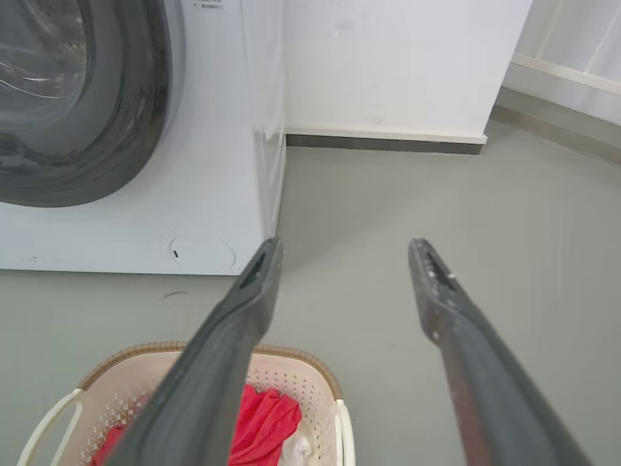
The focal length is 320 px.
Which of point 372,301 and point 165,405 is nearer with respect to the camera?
point 165,405

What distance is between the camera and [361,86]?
3.264 ft

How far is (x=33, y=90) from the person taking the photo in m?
0.449

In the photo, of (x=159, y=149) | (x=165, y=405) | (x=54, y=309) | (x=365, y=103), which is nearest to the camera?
(x=165, y=405)

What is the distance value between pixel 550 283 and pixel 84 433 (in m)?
0.857

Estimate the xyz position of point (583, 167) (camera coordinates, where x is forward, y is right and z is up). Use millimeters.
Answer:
(1043, 982, 235)

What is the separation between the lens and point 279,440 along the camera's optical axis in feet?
1.351

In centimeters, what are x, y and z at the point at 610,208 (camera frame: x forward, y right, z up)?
(86.8, 90.8, 7.5)

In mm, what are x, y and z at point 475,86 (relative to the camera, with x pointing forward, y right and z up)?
(952, 517, 463)

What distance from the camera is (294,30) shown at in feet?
3.040

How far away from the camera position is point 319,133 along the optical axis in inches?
43.76

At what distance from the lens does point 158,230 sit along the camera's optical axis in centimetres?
57.8

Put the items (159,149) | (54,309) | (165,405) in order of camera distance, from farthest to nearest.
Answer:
(54,309)
(159,149)
(165,405)

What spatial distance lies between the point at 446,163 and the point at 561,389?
0.761 meters

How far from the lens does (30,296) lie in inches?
25.97

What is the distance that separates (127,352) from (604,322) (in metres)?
0.845

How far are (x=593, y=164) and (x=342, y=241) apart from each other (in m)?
1.043

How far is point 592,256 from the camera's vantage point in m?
0.725

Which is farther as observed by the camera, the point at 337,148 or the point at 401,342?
the point at 337,148

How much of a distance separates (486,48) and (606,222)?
2.015 ft

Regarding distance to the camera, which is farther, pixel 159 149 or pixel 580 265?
pixel 580 265

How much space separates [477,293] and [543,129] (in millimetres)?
995

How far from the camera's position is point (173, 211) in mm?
546
